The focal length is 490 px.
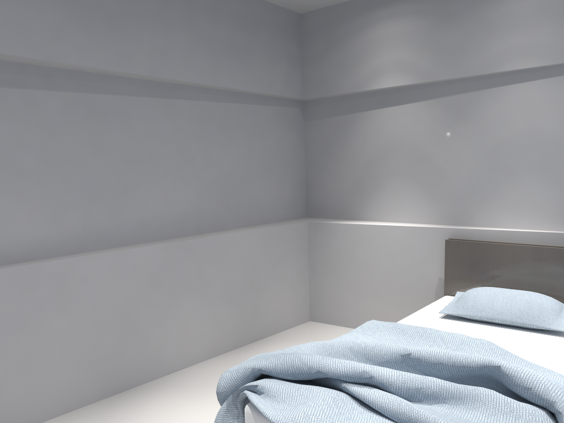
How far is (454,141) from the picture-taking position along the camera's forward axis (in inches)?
145

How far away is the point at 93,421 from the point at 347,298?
2.20 meters

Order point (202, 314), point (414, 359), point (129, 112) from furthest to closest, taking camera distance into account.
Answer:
point (202, 314) → point (129, 112) → point (414, 359)

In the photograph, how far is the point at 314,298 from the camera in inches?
172

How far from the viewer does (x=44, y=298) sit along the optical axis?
2723 mm

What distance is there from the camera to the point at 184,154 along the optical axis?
3553 mm

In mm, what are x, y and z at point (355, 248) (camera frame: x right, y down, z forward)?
(615, 311, 4083)

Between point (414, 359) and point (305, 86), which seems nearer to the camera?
point (414, 359)

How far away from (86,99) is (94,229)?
0.80 m

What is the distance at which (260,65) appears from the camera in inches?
157

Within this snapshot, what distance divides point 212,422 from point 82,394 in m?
0.83

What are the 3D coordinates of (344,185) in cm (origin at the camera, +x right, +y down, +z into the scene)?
(56, -23, 437)

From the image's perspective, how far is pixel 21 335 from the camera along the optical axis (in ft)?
8.67

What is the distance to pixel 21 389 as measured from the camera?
265 centimetres

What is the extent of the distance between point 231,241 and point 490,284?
6.15ft

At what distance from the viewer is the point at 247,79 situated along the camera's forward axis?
3.86m

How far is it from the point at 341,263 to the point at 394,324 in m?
1.51

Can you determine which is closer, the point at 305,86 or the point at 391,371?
the point at 391,371

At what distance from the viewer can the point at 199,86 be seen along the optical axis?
11.9 ft

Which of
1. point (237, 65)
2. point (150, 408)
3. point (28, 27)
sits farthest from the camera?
point (237, 65)

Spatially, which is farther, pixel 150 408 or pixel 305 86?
pixel 305 86

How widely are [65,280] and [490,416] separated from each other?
227 cm

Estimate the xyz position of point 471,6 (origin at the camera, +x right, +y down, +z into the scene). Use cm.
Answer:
(134, -145, 346)
